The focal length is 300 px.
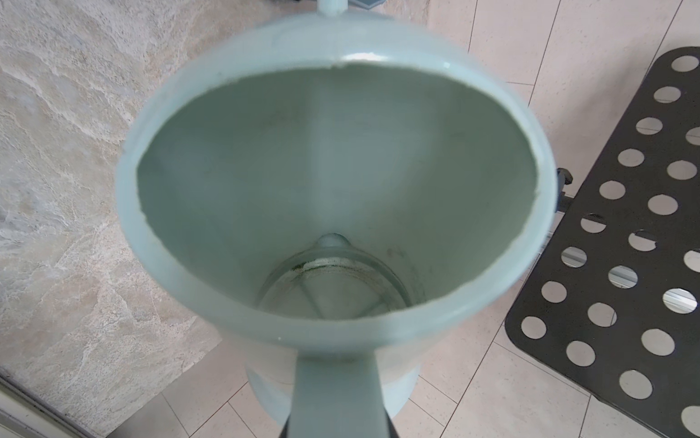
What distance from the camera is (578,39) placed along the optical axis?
1.608ft

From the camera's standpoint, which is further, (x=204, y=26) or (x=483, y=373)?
(x=483, y=373)

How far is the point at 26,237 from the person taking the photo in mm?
234

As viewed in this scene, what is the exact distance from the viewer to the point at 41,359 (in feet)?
0.868

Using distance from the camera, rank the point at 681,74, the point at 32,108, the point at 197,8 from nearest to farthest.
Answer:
the point at 32,108, the point at 197,8, the point at 681,74

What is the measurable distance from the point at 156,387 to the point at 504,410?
0.465 meters

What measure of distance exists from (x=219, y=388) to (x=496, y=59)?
688 mm

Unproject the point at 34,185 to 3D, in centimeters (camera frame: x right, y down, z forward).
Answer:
(-24.9, -2.4, 23.0)

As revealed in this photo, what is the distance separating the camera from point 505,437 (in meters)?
0.380

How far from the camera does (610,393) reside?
0.924 feet

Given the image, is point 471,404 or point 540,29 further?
point 540,29

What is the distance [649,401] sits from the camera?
0.886 feet

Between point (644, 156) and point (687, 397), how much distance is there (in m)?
0.236

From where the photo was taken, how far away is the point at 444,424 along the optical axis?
0.394m

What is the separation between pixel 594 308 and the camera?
31.9 centimetres

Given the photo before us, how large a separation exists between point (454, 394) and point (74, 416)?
466 millimetres

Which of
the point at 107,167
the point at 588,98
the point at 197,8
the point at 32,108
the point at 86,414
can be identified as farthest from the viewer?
the point at 588,98

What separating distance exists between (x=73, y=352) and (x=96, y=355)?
0.023 meters

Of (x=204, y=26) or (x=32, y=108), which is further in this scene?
(x=204, y=26)

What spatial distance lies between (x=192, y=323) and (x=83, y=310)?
0.412 ft

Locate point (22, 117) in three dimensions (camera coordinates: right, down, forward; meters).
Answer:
(-0.239, -0.069, 0.216)

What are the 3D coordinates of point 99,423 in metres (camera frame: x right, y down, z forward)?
(-0.295, 0.223, 0.327)

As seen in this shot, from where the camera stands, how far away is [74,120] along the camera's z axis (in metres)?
0.239
